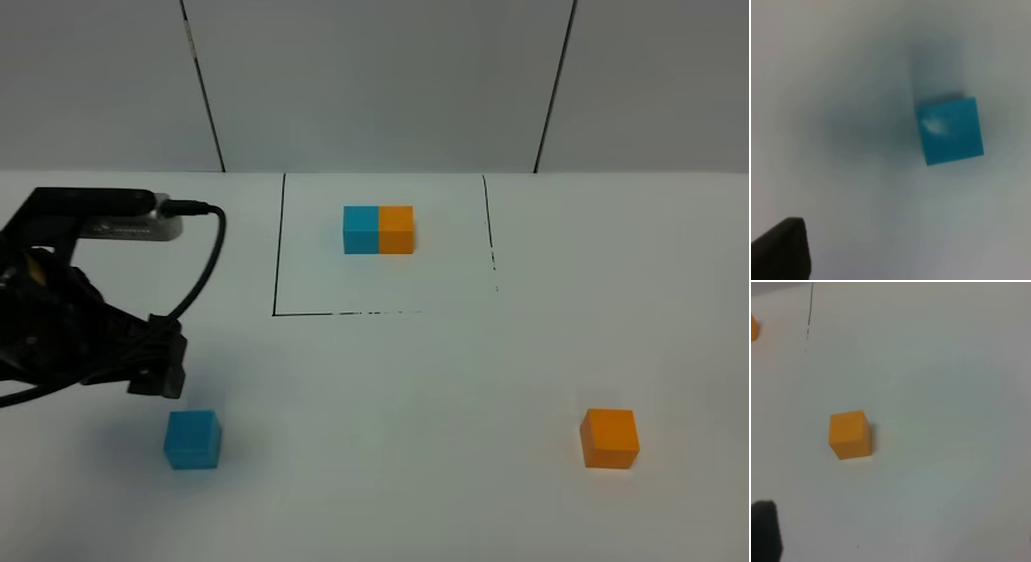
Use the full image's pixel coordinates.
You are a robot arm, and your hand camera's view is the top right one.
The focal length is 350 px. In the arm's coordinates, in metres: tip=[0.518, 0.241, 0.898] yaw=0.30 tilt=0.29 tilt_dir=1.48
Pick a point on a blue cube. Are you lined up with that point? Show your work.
Blue cube: at (950, 131)
Spot straight below the gripper: (918, 156)
Error right in the image ≈ 0.020 m
Error up in the image ≈ 0.021 m
Image right, in the arm's axes = (cos(yaw), sin(yaw)) = (cos(0.30), sin(0.30)) = (0.955, 0.296)
Image up, in the arm's axes = (-sin(yaw), cos(yaw)) = (-0.296, 0.955)
Move = error right × image right + error up × image up = 0.020 × (0.955, 0.296) + 0.021 × (-0.296, 0.955) = (0.013, 0.026) m
Goal = tip + move = (0.518, 0.241) + (0.013, 0.026) = (0.531, 0.267) m
Length of the move = √(0.013² + 0.026²) = 0.029 m
Lined up (within 0.02 m)? 0.029 ≥ 0.02, so no
